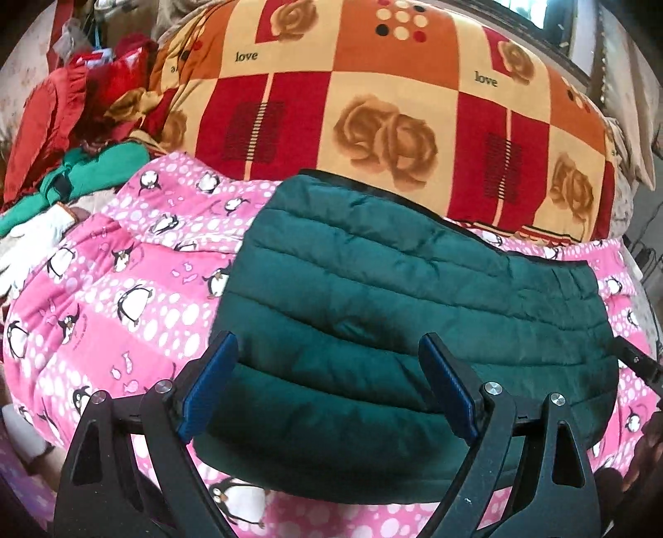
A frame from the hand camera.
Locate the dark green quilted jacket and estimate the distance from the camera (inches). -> (406, 298), 6.8 inches
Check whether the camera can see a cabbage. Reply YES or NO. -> NO
